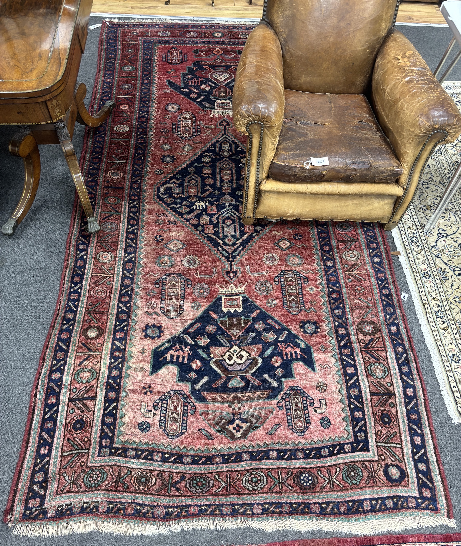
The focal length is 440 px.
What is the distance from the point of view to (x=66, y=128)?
7.02ft

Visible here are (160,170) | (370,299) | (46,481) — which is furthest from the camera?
(160,170)

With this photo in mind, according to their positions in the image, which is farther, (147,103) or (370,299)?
(147,103)

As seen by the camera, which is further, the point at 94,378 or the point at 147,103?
the point at 147,103

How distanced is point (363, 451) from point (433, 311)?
33.3 inches

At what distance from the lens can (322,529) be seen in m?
1.63

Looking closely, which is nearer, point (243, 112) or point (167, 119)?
point (243, 112)

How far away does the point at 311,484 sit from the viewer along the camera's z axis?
172 cm

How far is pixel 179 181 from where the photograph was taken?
106 inches

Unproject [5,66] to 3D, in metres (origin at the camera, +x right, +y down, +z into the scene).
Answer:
(-1.01, -0.92, 1.95)

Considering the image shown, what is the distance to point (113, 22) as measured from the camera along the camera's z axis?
12.1 ft

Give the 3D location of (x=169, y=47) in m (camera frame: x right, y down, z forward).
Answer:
(-0.49, -1.82, 3.52)

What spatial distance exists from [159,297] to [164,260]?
0.76 ft

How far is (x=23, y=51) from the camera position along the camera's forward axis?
2035mm

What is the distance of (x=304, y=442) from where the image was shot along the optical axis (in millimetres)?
1821

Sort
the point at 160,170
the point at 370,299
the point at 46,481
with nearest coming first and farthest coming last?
1. the point at 46,481
2. the point at 370,299
3. the point at 160,170

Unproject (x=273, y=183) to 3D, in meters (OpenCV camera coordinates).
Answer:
(0.22, -0.46, 2.21)

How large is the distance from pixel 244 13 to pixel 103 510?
3963 millimetres

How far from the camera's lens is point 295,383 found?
197cm

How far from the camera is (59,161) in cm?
277

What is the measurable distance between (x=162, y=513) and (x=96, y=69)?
3095 millimetres

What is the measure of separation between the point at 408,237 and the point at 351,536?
1.60m

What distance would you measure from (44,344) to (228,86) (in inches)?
89.8
